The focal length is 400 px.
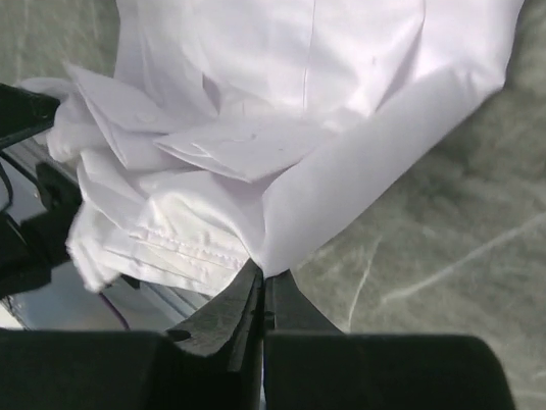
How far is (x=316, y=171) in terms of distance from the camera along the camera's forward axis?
0.146m

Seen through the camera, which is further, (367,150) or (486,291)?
(486,291)

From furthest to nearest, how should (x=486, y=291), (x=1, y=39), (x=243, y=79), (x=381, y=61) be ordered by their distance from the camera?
(x=1, y=39), (x=243, y=79), (x=486, y=291), (x=381, y=61)

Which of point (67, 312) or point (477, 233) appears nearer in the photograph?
point (477, 233)

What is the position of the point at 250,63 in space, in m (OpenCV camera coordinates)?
(-0.014, -0.086, 0.245)

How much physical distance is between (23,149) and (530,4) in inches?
22.28

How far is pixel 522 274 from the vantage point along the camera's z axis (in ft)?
0.672

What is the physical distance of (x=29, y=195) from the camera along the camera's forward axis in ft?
1.865

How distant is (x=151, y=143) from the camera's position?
22.2 cm

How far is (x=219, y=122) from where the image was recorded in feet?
0.835

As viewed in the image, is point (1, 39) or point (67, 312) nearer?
point (1, 39)

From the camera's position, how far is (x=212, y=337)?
72mm

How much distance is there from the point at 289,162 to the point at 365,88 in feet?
0.192

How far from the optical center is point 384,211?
241mm

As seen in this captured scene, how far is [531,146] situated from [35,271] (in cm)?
43.5

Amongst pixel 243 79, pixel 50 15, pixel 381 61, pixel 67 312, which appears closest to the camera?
pixel 381 61

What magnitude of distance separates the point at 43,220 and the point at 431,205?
0.402 m

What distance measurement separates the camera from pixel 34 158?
1.701 ft

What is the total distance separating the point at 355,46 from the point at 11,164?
1.791 feet

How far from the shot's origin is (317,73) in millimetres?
224

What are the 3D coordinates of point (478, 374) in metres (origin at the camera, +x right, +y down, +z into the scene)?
(0.016, 0.013, 0.031)

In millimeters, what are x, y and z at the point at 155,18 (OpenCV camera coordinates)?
(-82, -131, 284)

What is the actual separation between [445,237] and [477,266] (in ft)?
0.076
